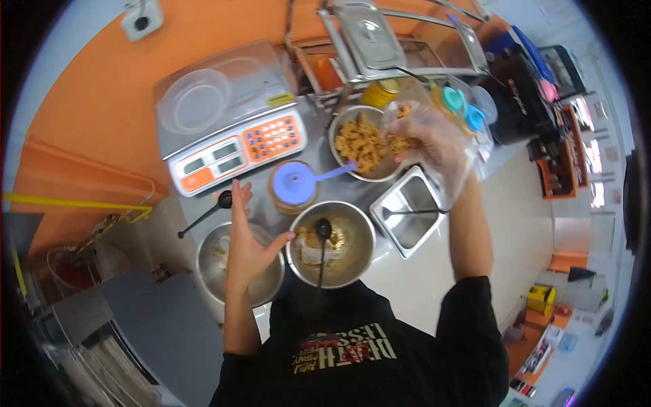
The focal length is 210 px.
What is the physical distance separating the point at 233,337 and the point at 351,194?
18.13 inches

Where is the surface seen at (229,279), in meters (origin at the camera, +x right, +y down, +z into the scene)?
(-0.151, 0.124, 0.296)

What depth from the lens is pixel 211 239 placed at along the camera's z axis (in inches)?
16.46

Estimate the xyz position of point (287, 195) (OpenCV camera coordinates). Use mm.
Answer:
(-50, -10, 286)

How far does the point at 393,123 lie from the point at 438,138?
0.062 metres

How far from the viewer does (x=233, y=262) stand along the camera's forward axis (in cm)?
29.6

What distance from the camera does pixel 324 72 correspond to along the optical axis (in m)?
0.508

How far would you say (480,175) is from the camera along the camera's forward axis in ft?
2.239

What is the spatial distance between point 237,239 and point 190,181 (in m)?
0.226

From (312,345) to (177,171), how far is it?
430 millimetres

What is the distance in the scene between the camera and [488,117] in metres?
0.520

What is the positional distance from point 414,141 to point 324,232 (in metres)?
0.300

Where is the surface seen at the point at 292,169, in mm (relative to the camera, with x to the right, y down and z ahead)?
(-44, -47, 289)

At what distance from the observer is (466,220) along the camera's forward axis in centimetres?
26.3

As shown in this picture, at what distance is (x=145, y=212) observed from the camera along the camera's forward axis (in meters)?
0.890

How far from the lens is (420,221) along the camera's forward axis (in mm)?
550

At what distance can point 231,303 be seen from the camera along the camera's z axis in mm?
293
